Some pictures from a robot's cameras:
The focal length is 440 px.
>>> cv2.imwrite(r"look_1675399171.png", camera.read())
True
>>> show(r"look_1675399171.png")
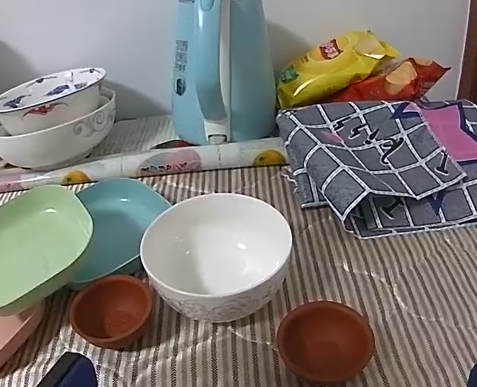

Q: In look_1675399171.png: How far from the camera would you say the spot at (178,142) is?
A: About 0.608 metres.
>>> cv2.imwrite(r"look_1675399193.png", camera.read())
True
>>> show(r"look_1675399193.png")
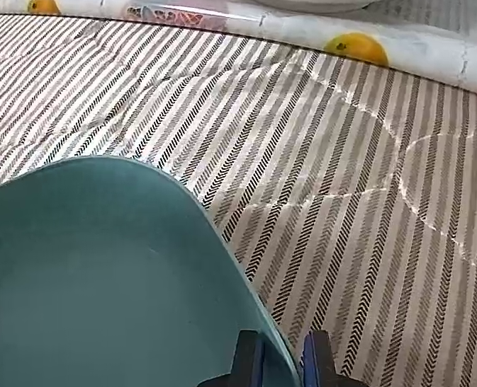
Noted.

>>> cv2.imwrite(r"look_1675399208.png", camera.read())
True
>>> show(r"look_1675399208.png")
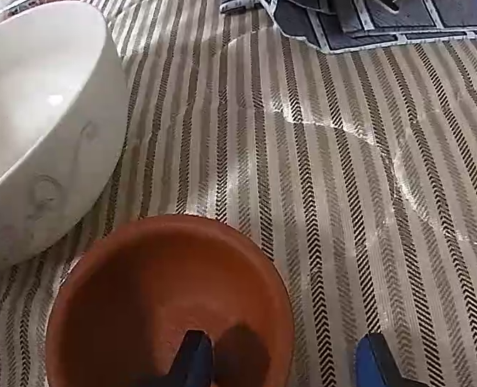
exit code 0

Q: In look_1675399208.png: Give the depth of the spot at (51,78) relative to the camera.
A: About 0.186 metres.
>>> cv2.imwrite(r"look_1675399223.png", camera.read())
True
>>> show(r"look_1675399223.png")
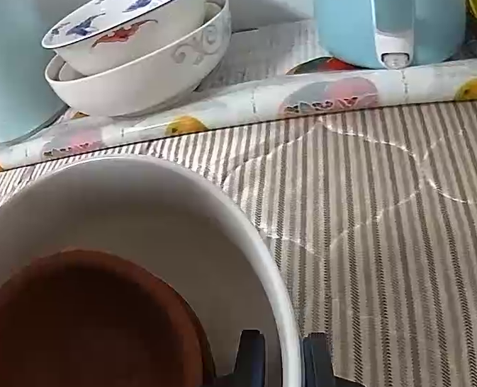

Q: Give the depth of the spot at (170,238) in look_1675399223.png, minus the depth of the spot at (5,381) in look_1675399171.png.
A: -0.167 metres.
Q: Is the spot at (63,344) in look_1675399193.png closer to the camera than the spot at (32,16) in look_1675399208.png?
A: Yes.
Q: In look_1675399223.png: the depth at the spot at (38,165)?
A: About 0.430 metres.
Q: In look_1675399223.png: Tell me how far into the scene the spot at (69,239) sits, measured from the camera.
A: About 0.143 metres.
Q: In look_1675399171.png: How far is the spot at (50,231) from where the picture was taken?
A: About 0.404 metres.
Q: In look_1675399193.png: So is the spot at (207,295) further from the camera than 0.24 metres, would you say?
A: No.
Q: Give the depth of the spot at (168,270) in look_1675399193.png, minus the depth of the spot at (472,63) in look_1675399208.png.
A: -0.036 metres.
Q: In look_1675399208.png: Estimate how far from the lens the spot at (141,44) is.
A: About 0.244 metres.
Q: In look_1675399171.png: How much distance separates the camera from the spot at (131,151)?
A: About 0.599 metres.
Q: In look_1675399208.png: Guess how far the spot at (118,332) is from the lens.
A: About 0.120 metres.
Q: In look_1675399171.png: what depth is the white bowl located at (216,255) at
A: About 0.390 metres.
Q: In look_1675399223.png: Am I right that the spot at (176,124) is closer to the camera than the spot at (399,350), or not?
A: No.
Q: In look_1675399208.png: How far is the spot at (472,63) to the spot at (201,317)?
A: About 0.167 metres.
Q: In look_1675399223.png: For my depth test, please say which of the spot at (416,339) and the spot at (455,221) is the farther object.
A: The spot at (455,221).
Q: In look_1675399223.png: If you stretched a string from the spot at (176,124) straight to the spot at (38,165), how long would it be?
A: About 0.172 metres.
